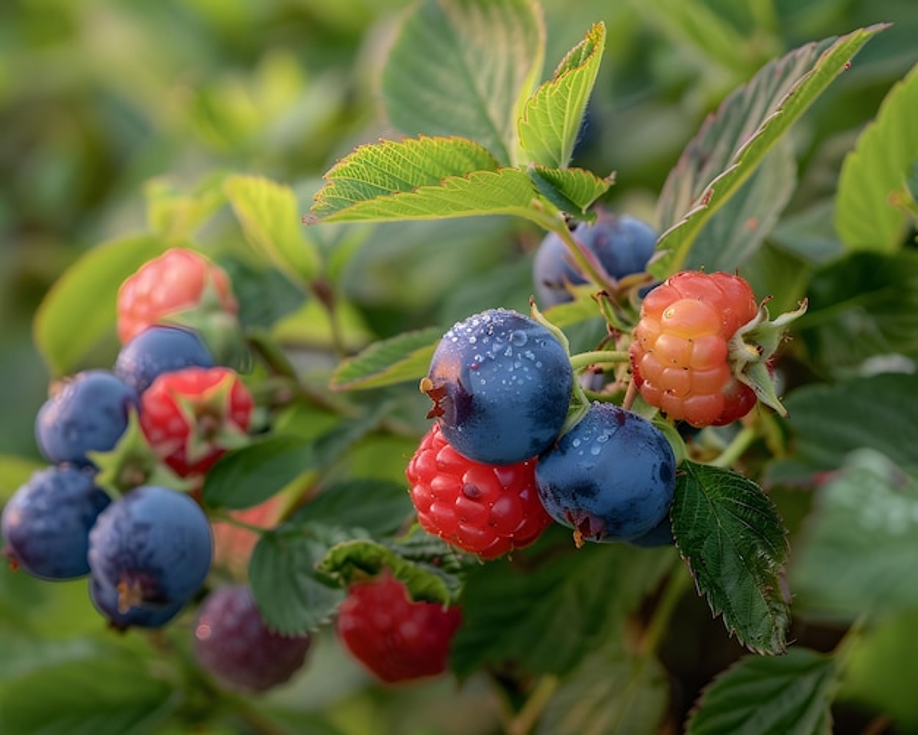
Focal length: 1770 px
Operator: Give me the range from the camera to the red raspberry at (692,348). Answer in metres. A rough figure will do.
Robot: around 0.18 metres
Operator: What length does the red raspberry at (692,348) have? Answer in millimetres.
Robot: around 16 millimetres
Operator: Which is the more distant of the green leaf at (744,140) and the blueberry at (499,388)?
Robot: the green leaf
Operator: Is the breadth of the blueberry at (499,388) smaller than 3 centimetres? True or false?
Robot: true
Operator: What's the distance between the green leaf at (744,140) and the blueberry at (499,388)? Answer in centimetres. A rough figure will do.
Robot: around 5 centimetres
